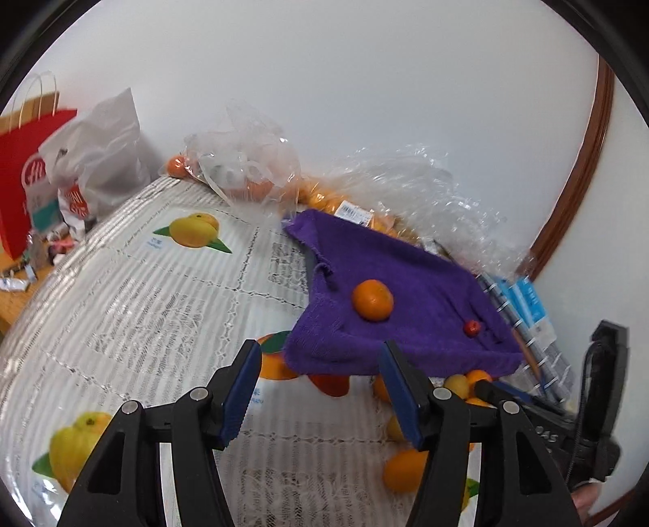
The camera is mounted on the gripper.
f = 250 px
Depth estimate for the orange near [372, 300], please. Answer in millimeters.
About 228mm from the camera.
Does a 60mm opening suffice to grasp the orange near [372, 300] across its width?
yes
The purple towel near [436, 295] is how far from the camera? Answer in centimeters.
That's 34.8cm.
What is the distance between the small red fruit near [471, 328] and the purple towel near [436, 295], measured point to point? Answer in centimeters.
It comes to 7.8cm.
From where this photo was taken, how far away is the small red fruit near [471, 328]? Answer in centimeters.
Around 29.2cm.
